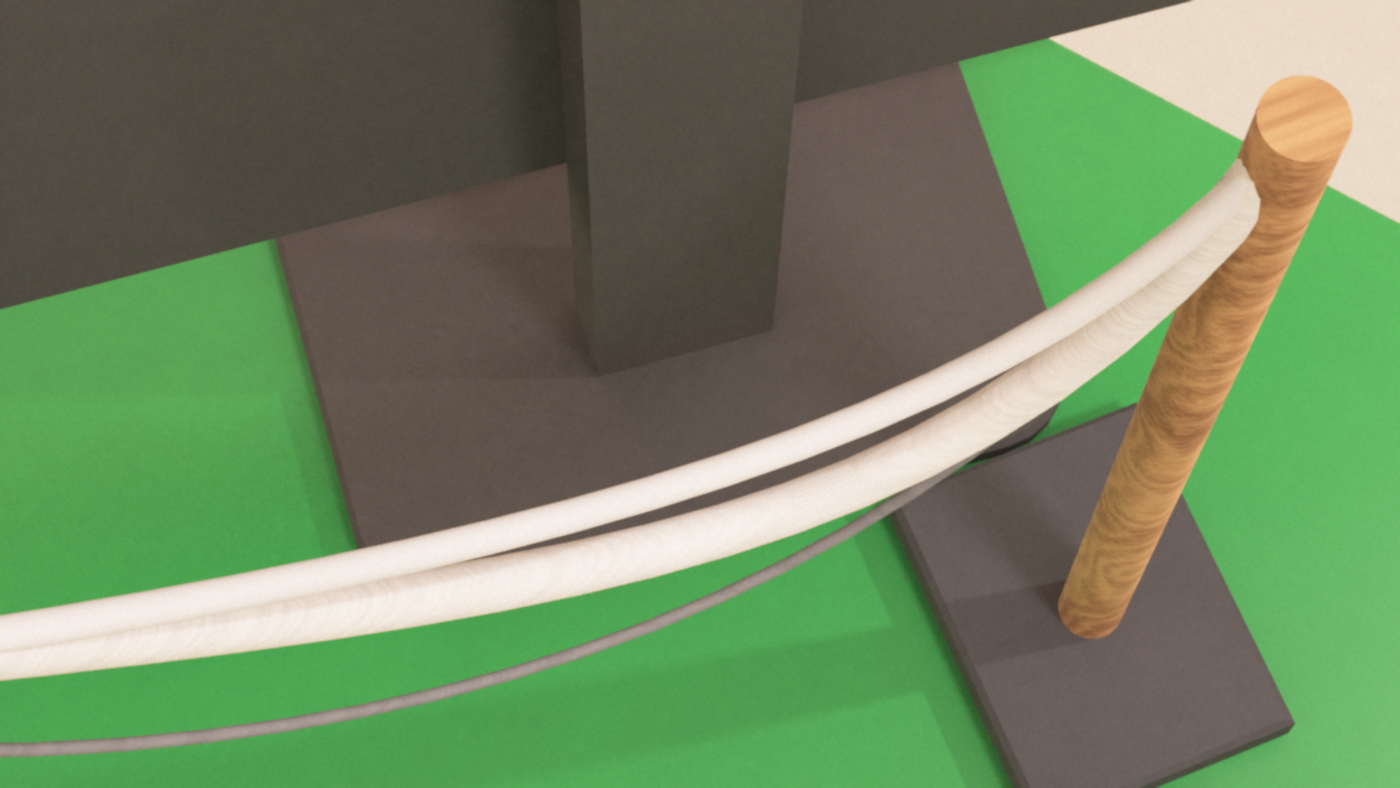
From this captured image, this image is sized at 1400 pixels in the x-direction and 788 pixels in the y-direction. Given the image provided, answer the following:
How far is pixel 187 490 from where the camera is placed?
944 mm

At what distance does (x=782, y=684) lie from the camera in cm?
92.5

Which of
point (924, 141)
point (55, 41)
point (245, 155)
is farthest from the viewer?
point (924, 141)

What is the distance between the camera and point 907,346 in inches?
37.50

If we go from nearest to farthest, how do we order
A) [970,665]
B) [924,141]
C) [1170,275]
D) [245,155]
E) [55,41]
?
[1170,275]
[55,41]
[245,155]
[970,665]
[924,141]

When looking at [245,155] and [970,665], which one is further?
[970,665]

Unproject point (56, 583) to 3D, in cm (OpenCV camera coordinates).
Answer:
(-19.0, 5.6, 93.3)

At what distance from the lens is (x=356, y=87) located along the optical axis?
0.790 m

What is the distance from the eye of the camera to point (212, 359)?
959 millimetres

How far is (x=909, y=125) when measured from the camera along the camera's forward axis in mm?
979

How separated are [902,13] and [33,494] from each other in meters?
0.303

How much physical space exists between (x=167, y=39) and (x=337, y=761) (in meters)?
0.258

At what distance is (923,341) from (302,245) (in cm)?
19.1

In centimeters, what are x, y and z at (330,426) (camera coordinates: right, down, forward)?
(-11.0, 1.0, 94.1)

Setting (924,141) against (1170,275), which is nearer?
(1170,275)

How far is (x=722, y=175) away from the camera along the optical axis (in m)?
0.838

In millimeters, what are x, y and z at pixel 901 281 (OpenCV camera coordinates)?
(61, -34, 960)

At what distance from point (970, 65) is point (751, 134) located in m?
0.196

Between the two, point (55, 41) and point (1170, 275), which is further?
point (55, 41)

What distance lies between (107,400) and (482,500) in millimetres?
120

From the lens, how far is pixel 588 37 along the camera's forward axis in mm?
743

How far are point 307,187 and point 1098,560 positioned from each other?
0.772 ft

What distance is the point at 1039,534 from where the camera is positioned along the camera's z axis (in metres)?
0.926
